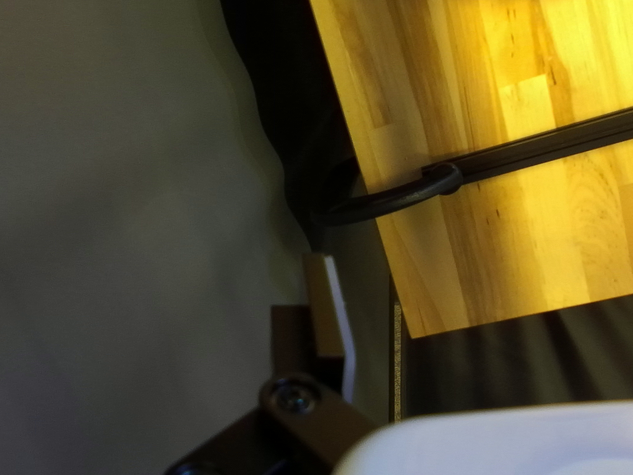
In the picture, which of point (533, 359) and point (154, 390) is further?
point (533, 359)

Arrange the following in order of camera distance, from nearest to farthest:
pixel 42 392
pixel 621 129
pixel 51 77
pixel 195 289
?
1. pixel 42 392
2. pixel 51 77
3. pixel 195 289
4. pixel 621 129

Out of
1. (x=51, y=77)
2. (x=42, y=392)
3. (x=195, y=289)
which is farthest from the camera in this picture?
(x=195, y=289)

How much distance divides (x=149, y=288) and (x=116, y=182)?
0.062 meters

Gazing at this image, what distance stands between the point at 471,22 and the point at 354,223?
0.167 m

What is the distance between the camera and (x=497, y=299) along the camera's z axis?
54.3 cm

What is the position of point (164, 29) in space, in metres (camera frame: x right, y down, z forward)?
(-0.101, -0.137, 0.419)

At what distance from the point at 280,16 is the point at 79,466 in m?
0.339

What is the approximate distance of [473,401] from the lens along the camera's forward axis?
19.82 inches

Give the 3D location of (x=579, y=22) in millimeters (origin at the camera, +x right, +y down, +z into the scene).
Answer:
(176, -144, 460)

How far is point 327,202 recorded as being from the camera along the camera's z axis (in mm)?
508

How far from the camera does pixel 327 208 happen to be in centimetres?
49.5

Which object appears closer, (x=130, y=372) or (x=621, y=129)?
(x=130, y=372)

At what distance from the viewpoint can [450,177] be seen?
48.1 cm

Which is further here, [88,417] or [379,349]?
[379,349]

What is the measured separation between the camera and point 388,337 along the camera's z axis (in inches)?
21.47

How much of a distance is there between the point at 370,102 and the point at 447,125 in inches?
2.36

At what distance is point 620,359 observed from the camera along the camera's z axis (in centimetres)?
50.7

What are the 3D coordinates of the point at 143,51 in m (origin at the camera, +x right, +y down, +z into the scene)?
(-0.108, -0.116, 0.393)

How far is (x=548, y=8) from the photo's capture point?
457 mm

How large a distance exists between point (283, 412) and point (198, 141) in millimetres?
347

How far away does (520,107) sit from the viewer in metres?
0.481

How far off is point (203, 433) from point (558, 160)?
0.330 meters
